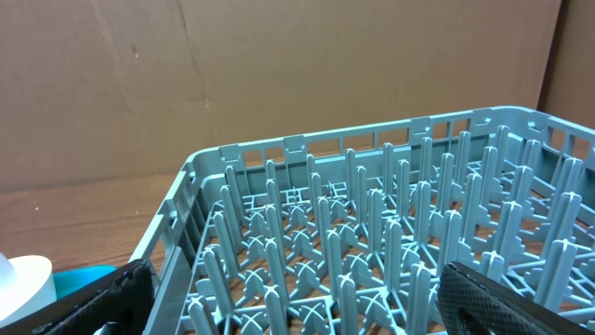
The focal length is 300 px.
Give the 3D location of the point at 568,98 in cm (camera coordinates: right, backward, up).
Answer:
(52.4, -57.3, 13.0)

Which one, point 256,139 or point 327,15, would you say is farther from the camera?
point 256,139

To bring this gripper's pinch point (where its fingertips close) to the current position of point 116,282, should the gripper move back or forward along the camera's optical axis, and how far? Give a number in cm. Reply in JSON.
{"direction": "back", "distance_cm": 1.7}

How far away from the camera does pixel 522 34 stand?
1.819ft

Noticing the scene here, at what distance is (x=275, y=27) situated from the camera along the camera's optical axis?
0.532 m

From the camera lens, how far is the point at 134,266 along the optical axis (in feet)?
0.285

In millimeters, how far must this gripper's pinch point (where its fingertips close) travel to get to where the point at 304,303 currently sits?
202

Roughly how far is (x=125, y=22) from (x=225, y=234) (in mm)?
436

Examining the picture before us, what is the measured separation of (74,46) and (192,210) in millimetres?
402

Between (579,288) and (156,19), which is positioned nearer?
(579,288)

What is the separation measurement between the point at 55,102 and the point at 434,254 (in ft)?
2.273

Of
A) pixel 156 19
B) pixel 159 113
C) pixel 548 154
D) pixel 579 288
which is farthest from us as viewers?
pixel 159 113

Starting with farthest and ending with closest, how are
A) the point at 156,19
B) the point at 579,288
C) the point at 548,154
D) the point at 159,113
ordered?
the point at 159,113 > the point at 156,19 > the point at 548,154 > the point at 579,288

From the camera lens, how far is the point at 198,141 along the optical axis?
616 mm

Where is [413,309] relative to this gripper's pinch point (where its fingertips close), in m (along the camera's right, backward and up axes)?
(0.089, -0.130, -0.072)

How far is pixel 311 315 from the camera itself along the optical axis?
0.249 m

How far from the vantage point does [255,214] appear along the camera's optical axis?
0.423m

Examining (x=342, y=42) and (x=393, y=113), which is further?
(x=393, y=113)

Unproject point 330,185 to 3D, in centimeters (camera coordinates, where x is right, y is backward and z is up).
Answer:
(5.5, -46.5, -3.0)

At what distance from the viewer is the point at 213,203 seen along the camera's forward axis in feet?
1.487

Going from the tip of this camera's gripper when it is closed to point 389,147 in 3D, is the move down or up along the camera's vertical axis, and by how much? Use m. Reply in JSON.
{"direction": "up", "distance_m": 0.061}

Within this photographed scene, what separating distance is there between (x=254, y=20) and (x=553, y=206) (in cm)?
51.2

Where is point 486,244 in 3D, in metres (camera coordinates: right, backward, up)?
(0.210, -0.328, -0.085)

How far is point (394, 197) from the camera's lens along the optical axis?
427 millimetres

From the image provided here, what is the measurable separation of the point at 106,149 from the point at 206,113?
0.226 meters

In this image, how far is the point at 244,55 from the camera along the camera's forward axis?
550mm

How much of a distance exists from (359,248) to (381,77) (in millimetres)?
361
